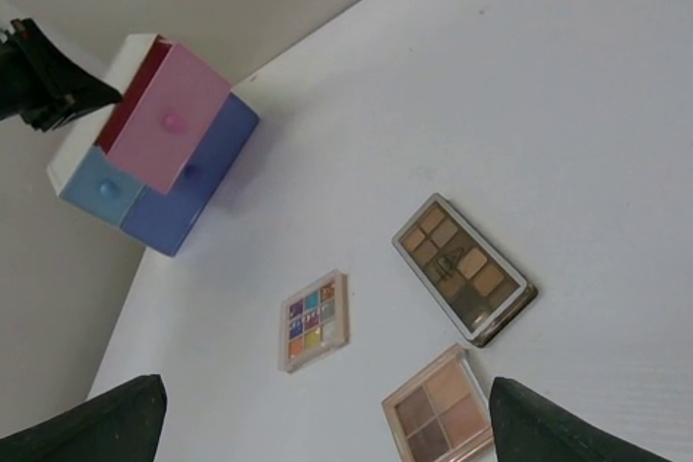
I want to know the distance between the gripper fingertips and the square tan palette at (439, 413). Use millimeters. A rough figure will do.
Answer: 217
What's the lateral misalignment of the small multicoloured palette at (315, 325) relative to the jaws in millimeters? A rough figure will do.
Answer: left 22
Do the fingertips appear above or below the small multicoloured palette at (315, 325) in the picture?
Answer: below
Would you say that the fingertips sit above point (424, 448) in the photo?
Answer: yes
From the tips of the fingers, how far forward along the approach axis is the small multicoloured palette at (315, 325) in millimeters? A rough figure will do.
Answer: 225
